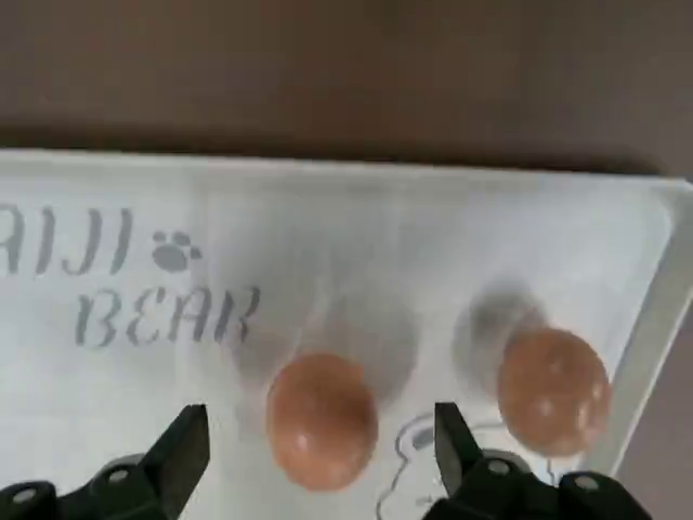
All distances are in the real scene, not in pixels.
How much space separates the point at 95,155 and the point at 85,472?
135 mm

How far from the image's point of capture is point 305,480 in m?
0.149

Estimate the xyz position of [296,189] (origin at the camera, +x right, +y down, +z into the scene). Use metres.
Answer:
(-0.018, -0.025, 0.145)

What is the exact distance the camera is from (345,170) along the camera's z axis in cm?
13.9

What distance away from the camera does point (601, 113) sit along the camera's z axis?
157 mm

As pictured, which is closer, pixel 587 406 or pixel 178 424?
pixel 178 424

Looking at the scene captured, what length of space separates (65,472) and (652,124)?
275 millimetres

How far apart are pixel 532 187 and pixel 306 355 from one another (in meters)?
0.110

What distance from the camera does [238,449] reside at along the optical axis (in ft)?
0.604

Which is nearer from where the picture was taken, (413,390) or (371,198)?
(371,198)

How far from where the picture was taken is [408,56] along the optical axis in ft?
0.450

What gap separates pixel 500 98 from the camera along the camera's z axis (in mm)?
148

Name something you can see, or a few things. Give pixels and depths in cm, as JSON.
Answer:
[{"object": "cream-white tray", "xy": [357, 237], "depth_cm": 15.6}]

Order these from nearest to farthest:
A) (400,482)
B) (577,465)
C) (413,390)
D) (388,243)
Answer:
(388,243) → (413,390) → (400,482) → (577,465)

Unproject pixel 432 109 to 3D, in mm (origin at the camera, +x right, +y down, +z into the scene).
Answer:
(29, -53, 145)

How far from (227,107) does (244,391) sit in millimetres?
110

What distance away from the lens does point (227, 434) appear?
7.09 inches

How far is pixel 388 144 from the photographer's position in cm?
14.7
